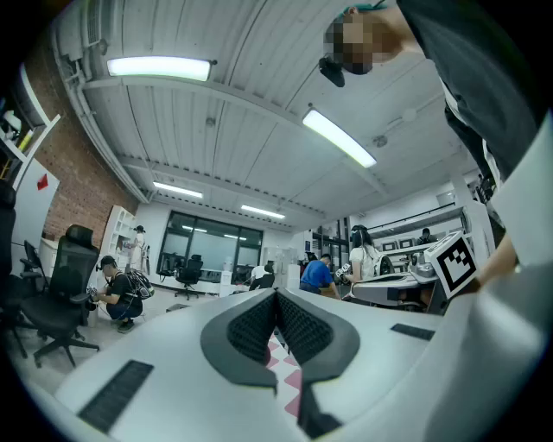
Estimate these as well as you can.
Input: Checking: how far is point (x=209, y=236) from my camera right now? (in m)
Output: About 4.36 meters.
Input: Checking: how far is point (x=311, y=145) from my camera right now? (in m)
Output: About 1.83 meters.
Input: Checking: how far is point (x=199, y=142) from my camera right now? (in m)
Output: About 1.81 meters.
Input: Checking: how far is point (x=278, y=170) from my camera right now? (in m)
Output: About 2.46 meters.
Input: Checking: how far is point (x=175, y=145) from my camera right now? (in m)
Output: About 1.81 meters.
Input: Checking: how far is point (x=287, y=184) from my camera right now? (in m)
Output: About 2.86 meters.
